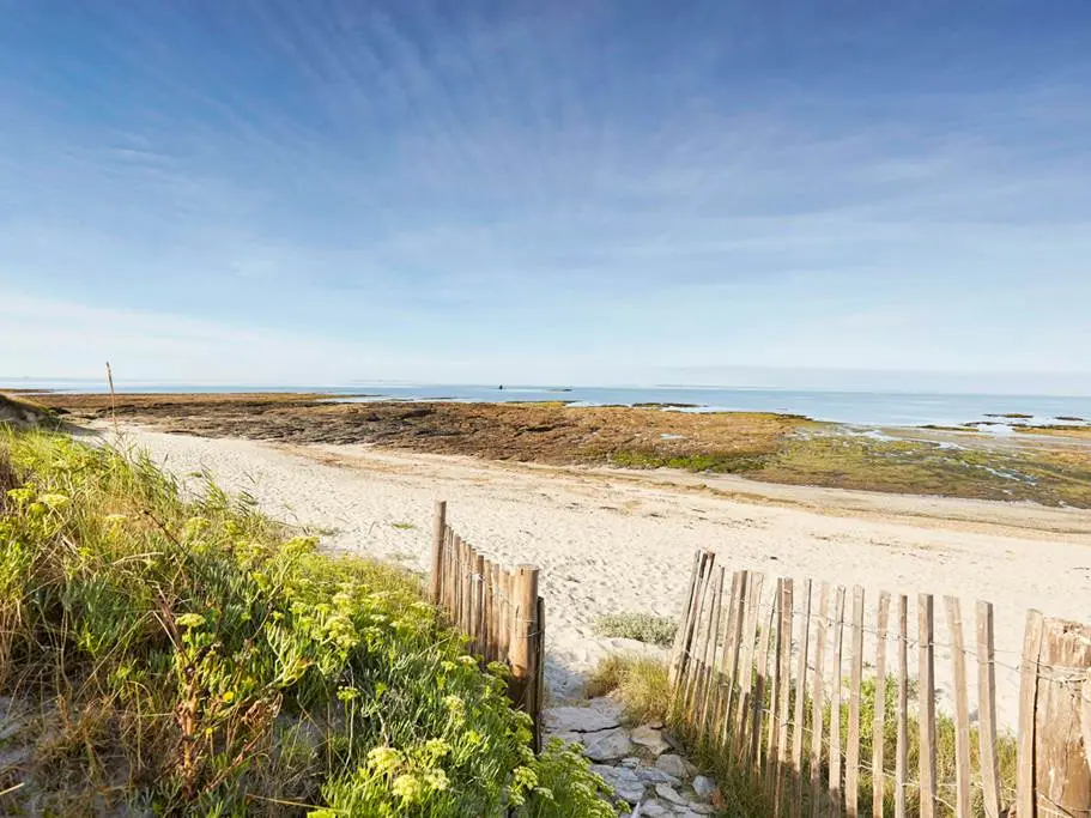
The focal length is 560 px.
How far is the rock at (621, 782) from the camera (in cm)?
375.6
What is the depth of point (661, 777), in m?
3.86
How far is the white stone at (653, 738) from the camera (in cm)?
427.3
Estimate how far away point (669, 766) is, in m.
4.01
